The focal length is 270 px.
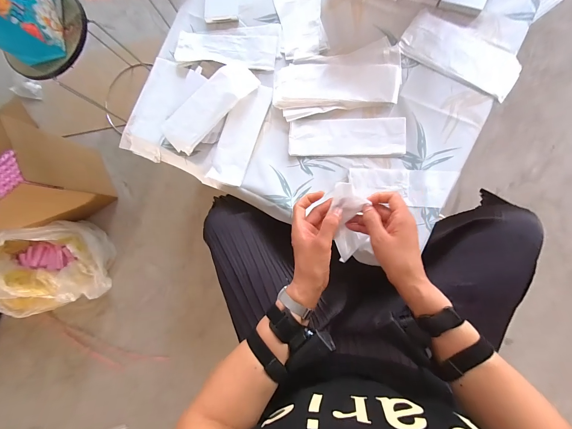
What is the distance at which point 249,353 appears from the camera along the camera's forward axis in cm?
36.9

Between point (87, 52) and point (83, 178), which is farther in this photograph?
point (83, 178)

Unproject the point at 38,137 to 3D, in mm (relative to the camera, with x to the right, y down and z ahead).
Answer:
(-925, -289, 1007)

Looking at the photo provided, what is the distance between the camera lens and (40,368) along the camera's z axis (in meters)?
1.27

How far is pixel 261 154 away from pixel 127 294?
0.96m

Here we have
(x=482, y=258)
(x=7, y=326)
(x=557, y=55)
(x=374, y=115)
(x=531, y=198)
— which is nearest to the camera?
(x=482, y=258)

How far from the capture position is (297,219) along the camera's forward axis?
42.4cm

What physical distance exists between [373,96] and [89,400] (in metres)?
1.87

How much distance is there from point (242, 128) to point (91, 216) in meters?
1.00

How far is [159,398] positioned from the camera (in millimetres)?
1035

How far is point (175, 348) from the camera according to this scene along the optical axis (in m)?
1.09

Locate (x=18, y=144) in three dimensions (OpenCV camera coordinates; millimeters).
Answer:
(-918, -240, 923)

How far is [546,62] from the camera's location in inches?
40.52

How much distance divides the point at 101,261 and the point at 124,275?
0.359ft

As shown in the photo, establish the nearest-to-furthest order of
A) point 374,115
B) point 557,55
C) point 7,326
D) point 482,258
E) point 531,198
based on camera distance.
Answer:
point 482,258
point 374,115
point 531,198
point 557,55
point 7,326

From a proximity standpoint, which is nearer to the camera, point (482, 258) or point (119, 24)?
point (482, 258)

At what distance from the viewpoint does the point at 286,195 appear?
24.82 inches

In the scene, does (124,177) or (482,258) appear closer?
(482,258)

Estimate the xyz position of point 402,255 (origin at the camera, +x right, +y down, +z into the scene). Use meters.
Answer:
(0.151, 0.053, 0.348)

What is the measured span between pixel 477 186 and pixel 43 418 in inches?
86.33

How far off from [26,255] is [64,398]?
2.434 feet

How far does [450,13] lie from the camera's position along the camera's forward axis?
23.71 inches

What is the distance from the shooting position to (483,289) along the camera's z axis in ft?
1.63
